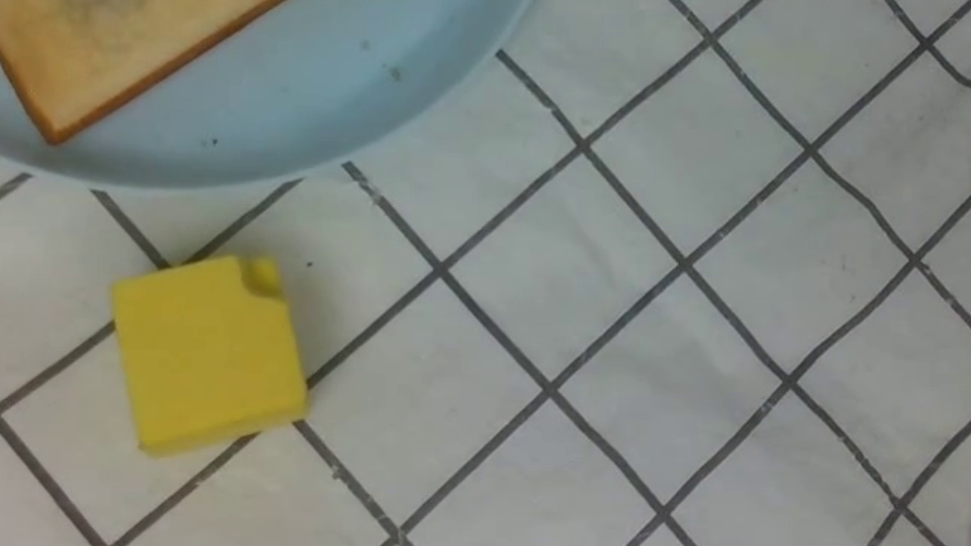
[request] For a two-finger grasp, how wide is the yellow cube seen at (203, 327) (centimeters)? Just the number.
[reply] 3.5
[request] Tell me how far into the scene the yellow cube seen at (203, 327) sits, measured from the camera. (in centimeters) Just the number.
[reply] 28.6
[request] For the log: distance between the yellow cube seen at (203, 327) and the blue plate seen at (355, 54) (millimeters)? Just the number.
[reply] 85
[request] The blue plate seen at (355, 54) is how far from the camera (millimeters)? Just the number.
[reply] 341
